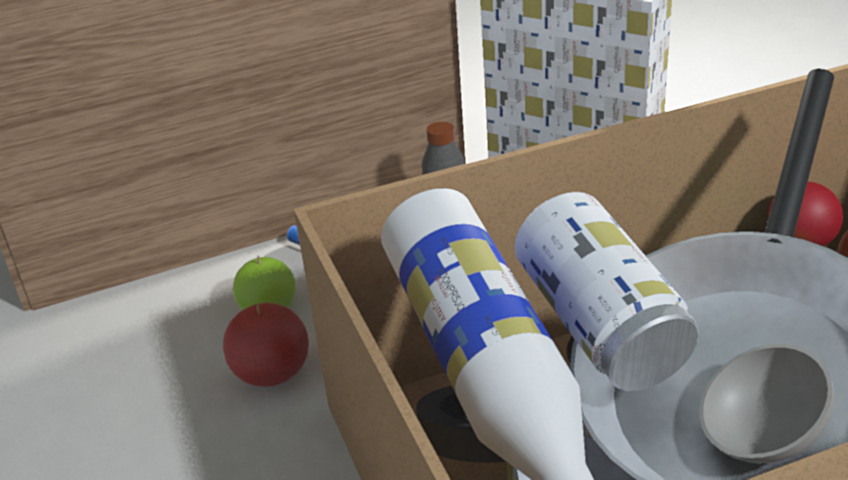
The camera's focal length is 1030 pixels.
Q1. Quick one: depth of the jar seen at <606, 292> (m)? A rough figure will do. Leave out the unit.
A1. 0.71

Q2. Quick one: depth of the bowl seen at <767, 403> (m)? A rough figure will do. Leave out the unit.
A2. 0.74

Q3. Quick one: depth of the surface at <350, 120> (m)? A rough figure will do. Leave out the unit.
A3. 1.16

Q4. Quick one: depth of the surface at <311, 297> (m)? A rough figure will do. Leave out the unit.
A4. 0.88

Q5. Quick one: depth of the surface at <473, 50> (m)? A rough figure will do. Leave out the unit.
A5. 1.59

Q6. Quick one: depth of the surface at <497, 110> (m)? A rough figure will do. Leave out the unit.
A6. 1.16

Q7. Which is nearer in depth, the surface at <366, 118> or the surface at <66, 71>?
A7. surface at <66, 71>

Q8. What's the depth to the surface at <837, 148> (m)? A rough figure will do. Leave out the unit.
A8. 1.02

